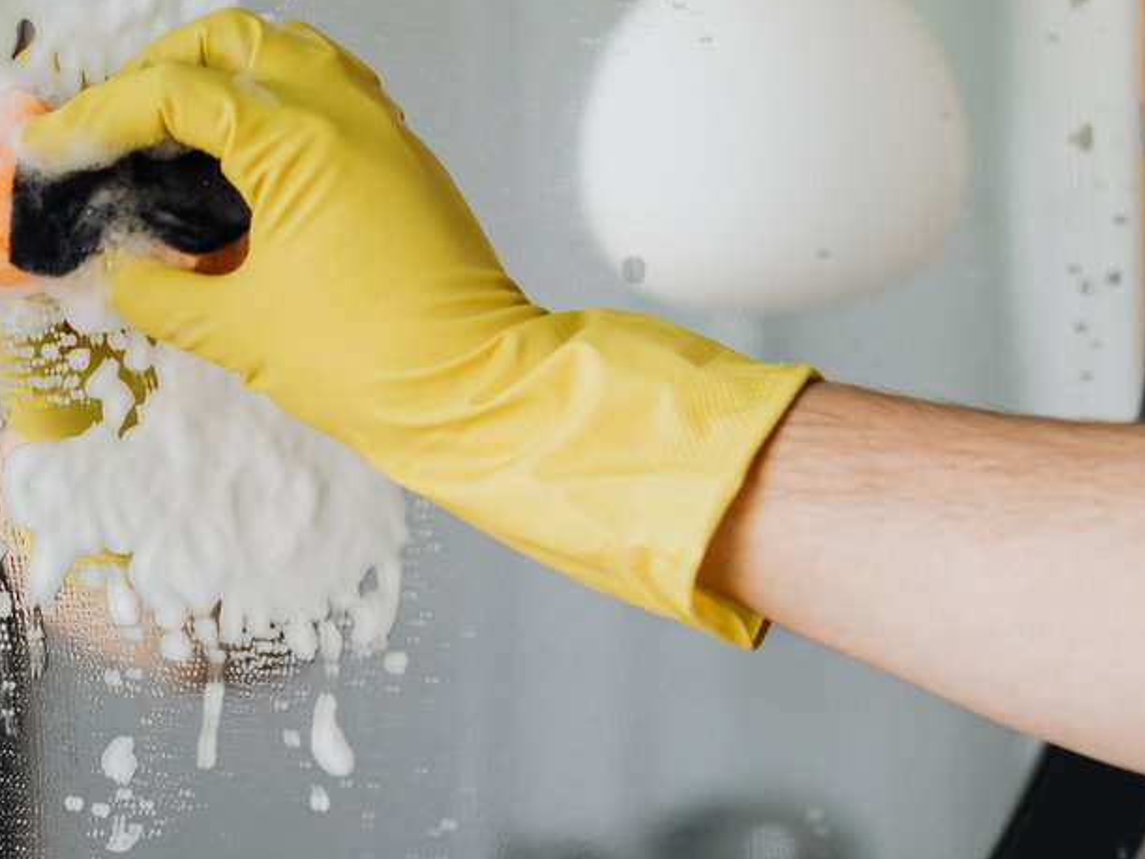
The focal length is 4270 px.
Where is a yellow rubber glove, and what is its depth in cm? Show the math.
Location: (424, 323)
Endpoints: (102, 85), (761, 619)
Apparent span = sqrt((761 - 102)**2 + (619 - 85)**2) = 848 px
Actual span ~ 21.2 cm
Distance from the camera = focal length * actual span / apparent span = 4270 * 21.2 / 848 = 106.8 cm
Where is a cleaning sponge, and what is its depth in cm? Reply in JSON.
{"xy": [81, 205], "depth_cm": 109.2}
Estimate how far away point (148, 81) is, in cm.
108.6
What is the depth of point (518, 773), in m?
1.19
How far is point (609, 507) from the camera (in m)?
1.01
